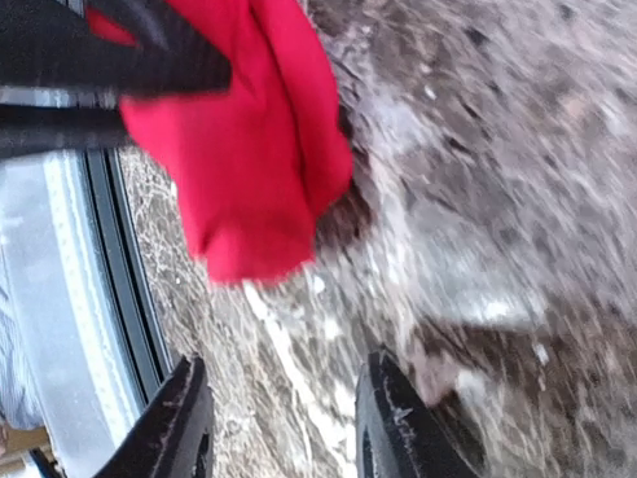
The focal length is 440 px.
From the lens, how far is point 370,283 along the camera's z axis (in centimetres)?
9.8

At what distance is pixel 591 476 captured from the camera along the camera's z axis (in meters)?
0.067

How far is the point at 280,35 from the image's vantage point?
0.091m

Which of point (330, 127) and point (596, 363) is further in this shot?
point (330, 127)

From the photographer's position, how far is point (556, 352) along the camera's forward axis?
7.1cm

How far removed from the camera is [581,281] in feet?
0.219

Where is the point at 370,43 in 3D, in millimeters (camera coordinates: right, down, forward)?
(12, -41, 87)

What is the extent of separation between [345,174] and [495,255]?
0.035 meters

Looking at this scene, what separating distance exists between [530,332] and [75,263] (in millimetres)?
248

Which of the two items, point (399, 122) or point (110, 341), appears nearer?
point (399, 122)

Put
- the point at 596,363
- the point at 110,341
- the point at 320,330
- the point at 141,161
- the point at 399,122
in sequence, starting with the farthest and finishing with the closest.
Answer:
1. the point at 110,341
2. the point at 141,161
3. the point at 320,330
4. the point at 399,122
5. the point at 596,363

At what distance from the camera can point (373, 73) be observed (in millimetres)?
88

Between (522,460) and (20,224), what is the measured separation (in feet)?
1.481

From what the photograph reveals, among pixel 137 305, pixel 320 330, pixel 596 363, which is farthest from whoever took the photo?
pixel 137 305

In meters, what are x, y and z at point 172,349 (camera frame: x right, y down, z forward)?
(-0.059, 0.046, 0.172)

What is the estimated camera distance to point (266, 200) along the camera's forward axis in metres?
0.084

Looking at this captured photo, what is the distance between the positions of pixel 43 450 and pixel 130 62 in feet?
3.260

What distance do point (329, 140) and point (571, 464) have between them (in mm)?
83

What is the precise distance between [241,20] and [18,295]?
507 millimetres

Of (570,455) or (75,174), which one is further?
(75,174)

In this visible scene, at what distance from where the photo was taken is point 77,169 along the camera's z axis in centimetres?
21.9

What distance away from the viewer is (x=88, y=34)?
69 mm

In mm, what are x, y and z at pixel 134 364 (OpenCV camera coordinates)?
(-94, 66, 209)
